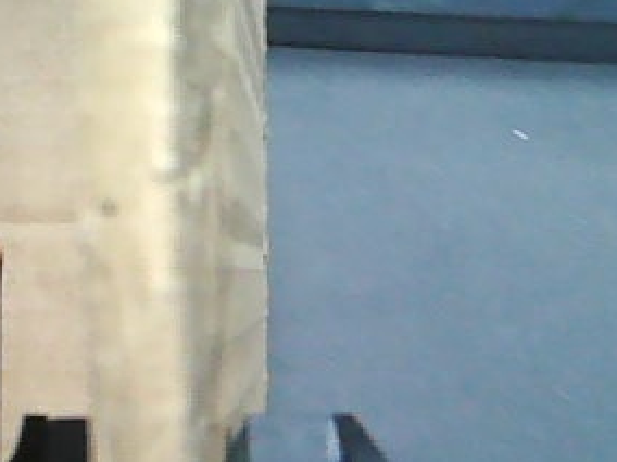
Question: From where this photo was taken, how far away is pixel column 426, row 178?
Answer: 74.4 cm

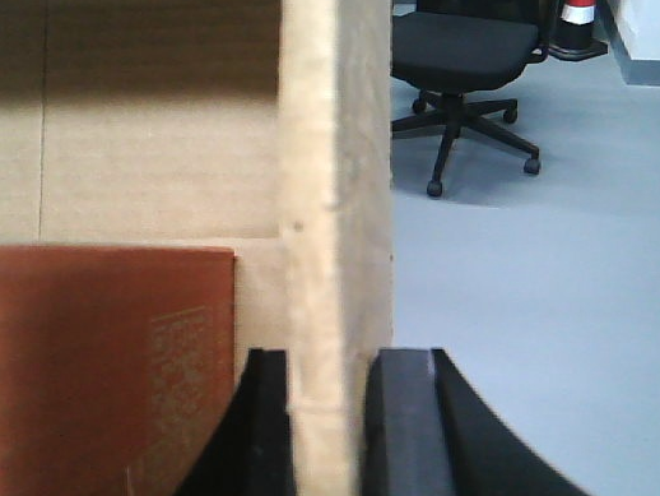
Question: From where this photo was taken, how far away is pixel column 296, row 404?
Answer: 7.9 cm

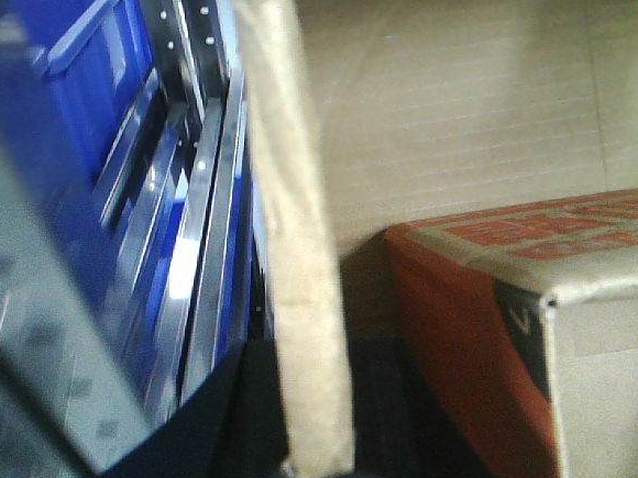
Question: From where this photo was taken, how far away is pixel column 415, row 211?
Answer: 26.4 cm

